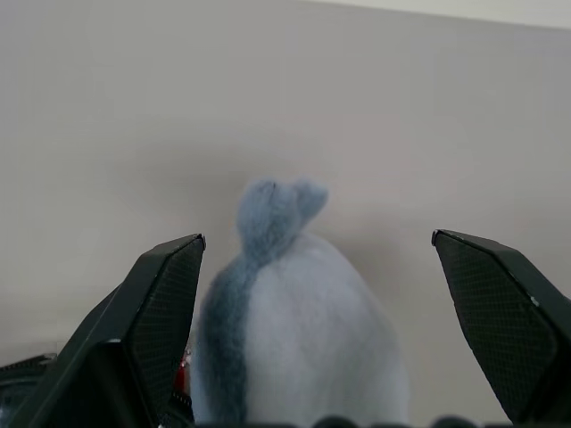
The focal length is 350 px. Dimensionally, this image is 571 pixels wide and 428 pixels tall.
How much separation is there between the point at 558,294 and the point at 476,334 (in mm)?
21

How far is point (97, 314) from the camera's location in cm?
6.6

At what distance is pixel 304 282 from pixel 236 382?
0.105 ft

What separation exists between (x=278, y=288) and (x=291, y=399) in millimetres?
28

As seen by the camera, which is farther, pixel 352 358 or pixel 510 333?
pixel 352 358

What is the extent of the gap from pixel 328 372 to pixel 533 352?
0.045m

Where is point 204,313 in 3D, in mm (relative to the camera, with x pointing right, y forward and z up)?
(-20, 95, -27)

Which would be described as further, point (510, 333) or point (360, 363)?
point (360, 363)

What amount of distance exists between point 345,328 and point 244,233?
1.59 inches

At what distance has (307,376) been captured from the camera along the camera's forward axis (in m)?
0.086

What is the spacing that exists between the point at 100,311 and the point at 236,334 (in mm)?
35

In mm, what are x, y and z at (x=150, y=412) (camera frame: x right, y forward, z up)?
(-24, 67, -38)

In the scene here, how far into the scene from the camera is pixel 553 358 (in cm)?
6.0

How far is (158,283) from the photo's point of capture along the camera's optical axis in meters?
0.071

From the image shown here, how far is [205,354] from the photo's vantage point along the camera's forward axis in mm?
89

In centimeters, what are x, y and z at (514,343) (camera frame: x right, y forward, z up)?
(4.6, 6.9, -2.6)

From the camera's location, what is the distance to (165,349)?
0.073 metres

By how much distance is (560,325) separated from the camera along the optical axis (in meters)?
0.060

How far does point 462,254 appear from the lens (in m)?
0.091

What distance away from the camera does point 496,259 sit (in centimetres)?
7.6
